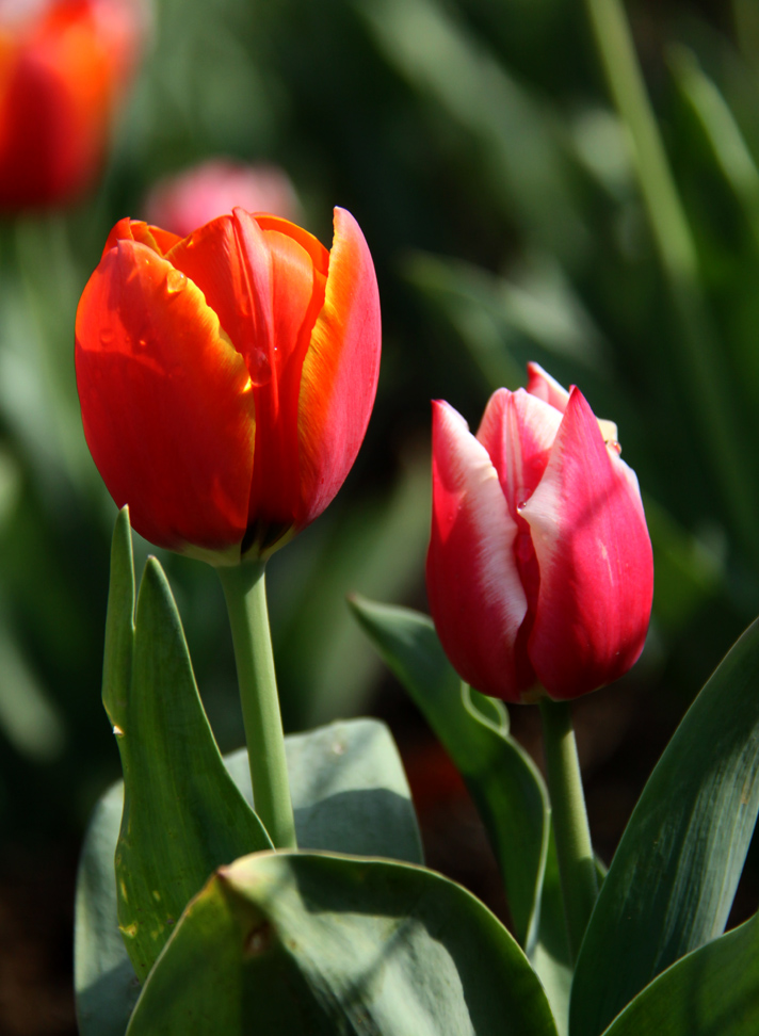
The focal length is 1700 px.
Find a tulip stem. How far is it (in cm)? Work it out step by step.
Pixel: (259, 698)
Edge pixels: (242, 564), (280, 847)
Span in pixels = sqrt((280 - 242)^2 + (847 - 564)^2) = 286 px
True span: about 5.2 cm
Depth = focal length * true span / span in pixels = 1700 * 5.2 / 286 = 30.9 cm
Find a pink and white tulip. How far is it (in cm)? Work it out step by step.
Pixel: (535, 546)
Edge pixels: (529, 367), (554, 696)
Span in pixels = sqrt((554 - 529)^2 + (696 - 367)^2) = 330 px
True span: about 6.0 cm
Depth = focal length * true span / span in pixels = 1700 * 6.0 / 330 = 30.9 cm
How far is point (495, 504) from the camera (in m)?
0.309
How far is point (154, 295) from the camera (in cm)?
28.5
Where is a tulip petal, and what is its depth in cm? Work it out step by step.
Pixel: (338, 371)
Edge pixels: (310, 520), (351, 215)
Span in pixels = sqrt((351 - 310)^2 + (520 - 215)^2) = 308 px
True span: about 5.4 cm
Depth = focal length * true span / span in pixels = 1700 * 5.4 / 308 = 29.8 cm
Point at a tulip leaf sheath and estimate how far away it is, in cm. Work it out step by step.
Pixel: (164, 762)
Edge pixels: (126, 513), (142, 980)
Span in pixels = sqrt((142 - 126)^2 + (980 - 513)^2) = 467 px
True span: about 8.3 cm
Depth = focal length * true span / span in pixels = 1700 * 8.3 / 467 = 30.2 cm
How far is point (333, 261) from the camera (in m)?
0.296
